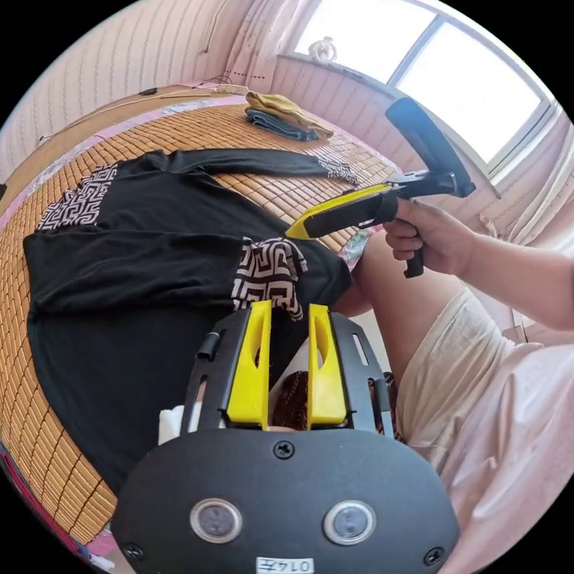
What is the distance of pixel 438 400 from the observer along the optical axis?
165 millimetres

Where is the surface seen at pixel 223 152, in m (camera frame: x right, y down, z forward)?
(-0.153, -0.327, 0.378)

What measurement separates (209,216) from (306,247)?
161mm

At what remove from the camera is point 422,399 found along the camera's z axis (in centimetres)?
18.6

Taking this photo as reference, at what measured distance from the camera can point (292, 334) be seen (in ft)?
0.74

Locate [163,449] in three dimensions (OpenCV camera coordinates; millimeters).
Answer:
(-41, 50, 38)

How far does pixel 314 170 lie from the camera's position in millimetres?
422

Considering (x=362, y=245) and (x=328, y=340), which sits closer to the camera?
(x=328, y=340)

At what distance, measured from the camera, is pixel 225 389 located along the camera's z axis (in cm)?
6.4

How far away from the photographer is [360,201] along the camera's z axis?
146 mm

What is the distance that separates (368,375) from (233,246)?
0.22 metres

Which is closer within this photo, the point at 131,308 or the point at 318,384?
the point at 318,384

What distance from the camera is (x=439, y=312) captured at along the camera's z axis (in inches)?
8.94

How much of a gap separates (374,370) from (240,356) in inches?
2.38

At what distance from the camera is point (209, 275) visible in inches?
8.79

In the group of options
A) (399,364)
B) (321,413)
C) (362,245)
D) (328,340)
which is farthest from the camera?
(362,245)

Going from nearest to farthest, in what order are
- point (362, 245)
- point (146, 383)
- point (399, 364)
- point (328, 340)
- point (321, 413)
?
1. point (321, 413)
2. point (328, 340)
3. point (146, 383)
4. point (399, 364)
5. point (362, 245)

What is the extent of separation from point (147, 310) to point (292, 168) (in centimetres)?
41.0

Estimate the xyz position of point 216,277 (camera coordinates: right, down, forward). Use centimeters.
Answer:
(-8.7, -1.2, 22.5)

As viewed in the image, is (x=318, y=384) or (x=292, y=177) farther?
(x=292, y=177)

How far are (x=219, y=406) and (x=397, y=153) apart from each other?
1650 mm

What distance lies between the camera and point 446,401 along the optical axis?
0.509 feet

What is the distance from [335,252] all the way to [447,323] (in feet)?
0.70
